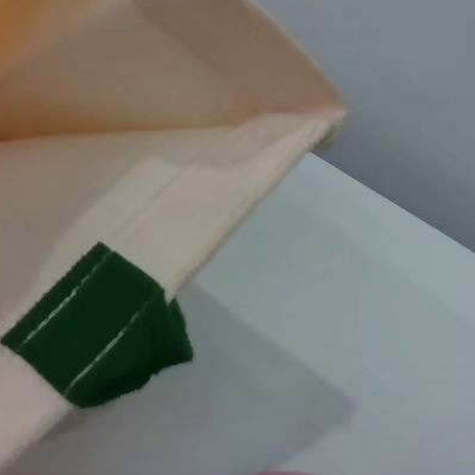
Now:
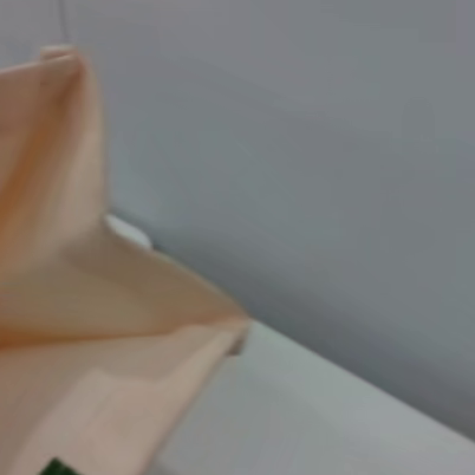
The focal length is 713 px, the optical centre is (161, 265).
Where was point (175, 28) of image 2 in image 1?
out of view
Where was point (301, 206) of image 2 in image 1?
[383, 21]
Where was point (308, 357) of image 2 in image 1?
[364, 194]
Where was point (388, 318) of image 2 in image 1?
[459, 159]
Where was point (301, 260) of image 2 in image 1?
[371, 88]
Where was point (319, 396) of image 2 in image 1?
[372, 235]
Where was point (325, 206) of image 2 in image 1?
[412, 22]
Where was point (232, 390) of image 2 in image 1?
[277, 220]
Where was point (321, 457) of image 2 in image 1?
[369, 295]
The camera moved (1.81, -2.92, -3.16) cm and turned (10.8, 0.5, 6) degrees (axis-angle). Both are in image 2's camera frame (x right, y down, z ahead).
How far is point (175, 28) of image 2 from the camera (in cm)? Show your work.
In image 1: out of view, so can't triangulate
Estimated depth ≈ 42.9 cm
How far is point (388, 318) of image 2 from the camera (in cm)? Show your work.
In image 1: (459, 159)
Lens distortion: small
Corrected for the turn = (459, 159) rotated by (-10.8, -0.5, -6) degrees = (442, 264)
Disparity in x = 442 − 388 = 54 px
Pixels from centre = 442 − 161 = 281 px
Depth = (focal length × move right − pixels from centre × move ahead) ÷ disparity = (713 × 1.81 − 281 × (-3.16)) ÷ 54 = (1290.53 − (-887.96)) ÷ 54 = 2178.49 ÷ 54 = 40.3 cm
